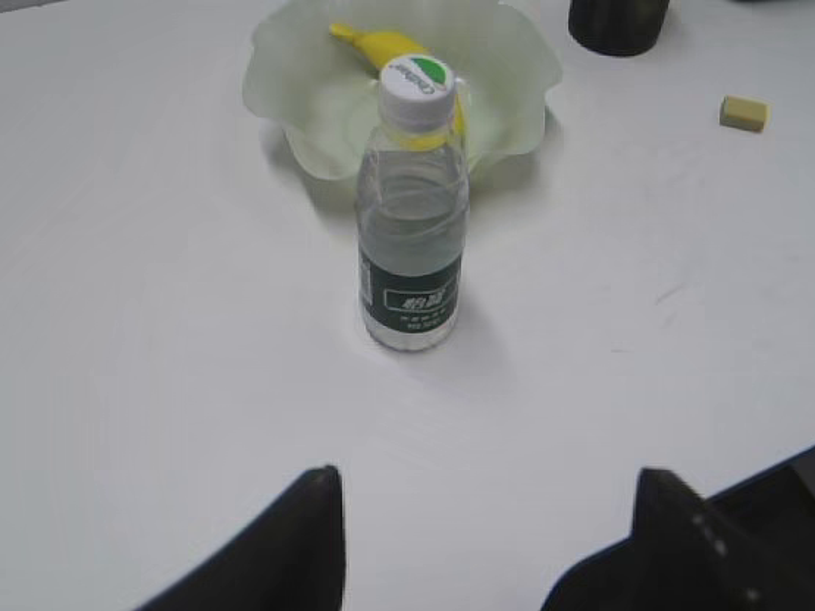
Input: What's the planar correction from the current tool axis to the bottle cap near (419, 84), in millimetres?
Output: Left: 25 mm, up: 62 mm.
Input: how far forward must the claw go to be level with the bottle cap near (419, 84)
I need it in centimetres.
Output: ~20.9 cm.
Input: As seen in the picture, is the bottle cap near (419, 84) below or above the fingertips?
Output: Above.
